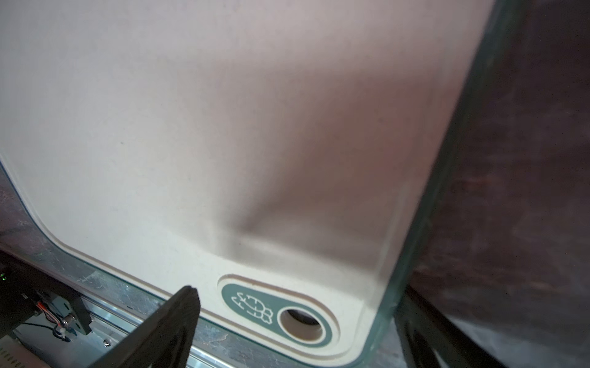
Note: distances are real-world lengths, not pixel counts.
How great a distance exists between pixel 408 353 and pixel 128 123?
0.153m

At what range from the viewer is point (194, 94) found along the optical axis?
78mm

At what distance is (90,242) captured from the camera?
0.170 metres

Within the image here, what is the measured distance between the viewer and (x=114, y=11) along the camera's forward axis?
0.076 meters

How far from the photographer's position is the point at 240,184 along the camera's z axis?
0.298ft

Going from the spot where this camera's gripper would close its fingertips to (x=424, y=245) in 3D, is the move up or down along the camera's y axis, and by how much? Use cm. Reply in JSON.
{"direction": "up", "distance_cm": 2.7}

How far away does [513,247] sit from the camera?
73mm

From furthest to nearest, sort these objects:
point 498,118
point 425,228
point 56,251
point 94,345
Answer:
point 94,345 > point 56,251 > point 425,228 > point 498,118

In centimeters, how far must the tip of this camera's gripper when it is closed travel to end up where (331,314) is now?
3.9

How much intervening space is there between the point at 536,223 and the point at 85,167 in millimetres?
217

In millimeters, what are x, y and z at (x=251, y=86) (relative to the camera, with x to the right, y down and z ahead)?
(-14, -30, 70)

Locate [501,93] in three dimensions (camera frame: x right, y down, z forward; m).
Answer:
(0.056, -0.022, 0.055)

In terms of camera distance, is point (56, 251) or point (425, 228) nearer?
point (425, 228)

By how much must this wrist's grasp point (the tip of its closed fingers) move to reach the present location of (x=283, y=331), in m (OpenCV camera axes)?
(-0.006, 0.043, 0.044)

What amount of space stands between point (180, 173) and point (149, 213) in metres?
0.044

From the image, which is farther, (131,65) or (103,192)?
(103,192)

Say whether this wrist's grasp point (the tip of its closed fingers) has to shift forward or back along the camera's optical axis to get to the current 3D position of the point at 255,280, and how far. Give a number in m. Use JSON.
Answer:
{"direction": "forward", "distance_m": 0.026}

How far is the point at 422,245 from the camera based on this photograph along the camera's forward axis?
8.3 cm

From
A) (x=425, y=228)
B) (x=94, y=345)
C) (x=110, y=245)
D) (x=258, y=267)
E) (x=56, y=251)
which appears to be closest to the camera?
(x=425, y=228)

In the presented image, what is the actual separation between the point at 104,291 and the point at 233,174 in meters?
0.238

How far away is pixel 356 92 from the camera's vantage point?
62 mm

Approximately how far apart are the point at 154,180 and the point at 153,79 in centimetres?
4.7

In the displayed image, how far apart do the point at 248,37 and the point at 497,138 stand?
0.261ft

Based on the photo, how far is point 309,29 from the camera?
5.8 centimetres

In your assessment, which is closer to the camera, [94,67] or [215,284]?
[94,67]

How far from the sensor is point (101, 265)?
7.12 inches

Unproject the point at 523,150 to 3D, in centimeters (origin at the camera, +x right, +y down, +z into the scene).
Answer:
(6.8, -0.9, 6.0)
